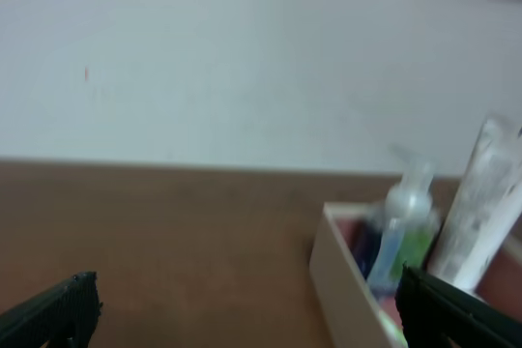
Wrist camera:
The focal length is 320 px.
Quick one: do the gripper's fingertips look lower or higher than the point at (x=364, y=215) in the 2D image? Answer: In the 2D image, the gripper's fingertips appear lower than the point at (x=364, y=215).
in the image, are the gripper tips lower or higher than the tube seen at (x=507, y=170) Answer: In the image, the gripper tips appear lower than the tube seen at (x=507, y=170).
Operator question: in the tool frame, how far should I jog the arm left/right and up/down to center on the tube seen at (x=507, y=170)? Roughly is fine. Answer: You'd move 24 cm to the right and 5 cm down.
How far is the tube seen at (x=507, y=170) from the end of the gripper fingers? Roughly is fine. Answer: Something like 31 cm.
